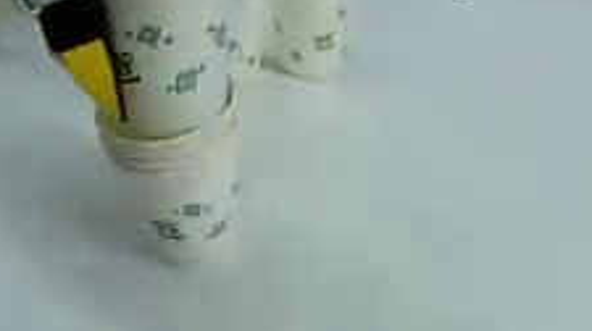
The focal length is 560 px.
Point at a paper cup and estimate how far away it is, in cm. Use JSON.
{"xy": [169, 6], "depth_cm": 22.0}
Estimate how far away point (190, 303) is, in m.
0.304
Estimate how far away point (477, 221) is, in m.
0.327
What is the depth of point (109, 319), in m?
0.300
